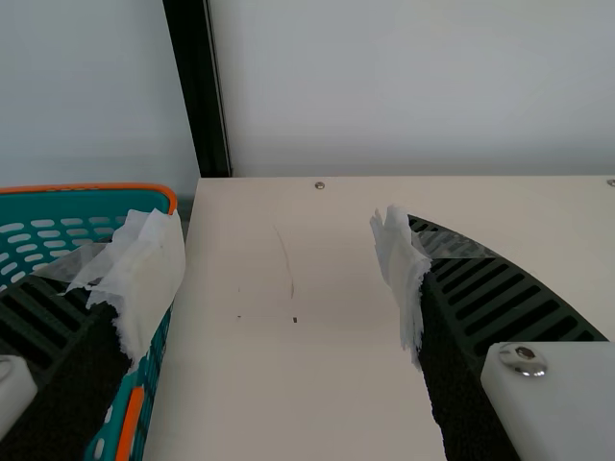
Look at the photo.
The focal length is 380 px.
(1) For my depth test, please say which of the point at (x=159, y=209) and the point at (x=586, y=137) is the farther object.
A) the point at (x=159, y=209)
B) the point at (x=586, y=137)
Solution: B
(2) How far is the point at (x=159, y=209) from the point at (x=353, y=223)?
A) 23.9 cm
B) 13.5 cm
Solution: A
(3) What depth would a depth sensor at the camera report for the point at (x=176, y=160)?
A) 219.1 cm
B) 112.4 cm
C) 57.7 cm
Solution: C
